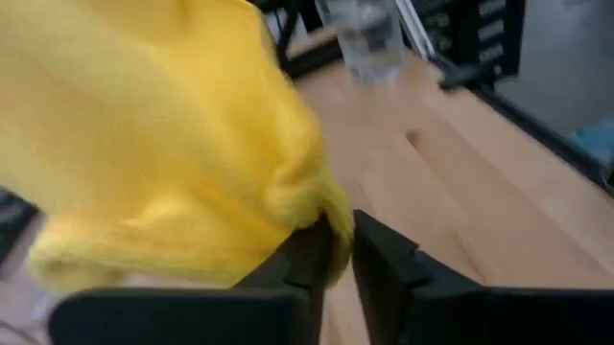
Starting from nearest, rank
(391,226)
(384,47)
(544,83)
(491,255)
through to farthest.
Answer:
(491,255) → (391,226) → (384,47) → (544,83)

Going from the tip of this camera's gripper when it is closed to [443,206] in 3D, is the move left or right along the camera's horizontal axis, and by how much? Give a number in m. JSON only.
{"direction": "right", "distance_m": 0.111}

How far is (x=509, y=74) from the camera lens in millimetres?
627

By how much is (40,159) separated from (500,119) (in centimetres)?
37.6

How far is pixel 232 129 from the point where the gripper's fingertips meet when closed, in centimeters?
5.4

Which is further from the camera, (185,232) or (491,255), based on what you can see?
(491,255)

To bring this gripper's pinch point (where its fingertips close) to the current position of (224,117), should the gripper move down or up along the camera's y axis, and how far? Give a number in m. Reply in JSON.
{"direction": "up", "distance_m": 0.041}

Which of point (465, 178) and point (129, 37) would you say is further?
point (465, 178)

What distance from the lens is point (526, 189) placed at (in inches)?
10.35

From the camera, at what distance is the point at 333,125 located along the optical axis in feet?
1.410

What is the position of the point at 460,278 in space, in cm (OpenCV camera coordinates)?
(3.0, 2.1, 6.2)

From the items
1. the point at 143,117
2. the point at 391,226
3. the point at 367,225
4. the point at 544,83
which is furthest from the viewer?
the point at 544,83

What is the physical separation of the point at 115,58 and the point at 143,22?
1.9 centimetres

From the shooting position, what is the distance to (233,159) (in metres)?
0.112

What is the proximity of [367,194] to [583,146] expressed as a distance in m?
0.193

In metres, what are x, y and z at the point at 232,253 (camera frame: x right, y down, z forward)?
(-0.026, 0.027, 0.107)

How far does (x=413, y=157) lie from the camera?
33.5 cm

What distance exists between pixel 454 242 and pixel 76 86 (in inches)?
10.43

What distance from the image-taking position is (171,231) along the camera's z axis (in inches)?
4.30

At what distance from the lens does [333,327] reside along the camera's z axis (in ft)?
0.798

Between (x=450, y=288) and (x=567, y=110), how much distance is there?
5.636 feet

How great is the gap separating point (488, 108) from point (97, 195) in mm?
370

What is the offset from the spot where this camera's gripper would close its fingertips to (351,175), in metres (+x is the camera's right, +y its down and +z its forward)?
(0.037, -0.019, 0.241)

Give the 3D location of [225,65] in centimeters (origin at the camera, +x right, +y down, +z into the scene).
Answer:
(-3.4, -4.5, 12.7)

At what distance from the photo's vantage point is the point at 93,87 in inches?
4.76

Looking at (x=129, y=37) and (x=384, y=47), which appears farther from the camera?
(x=384, y=47)

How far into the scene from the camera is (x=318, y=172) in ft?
0.315
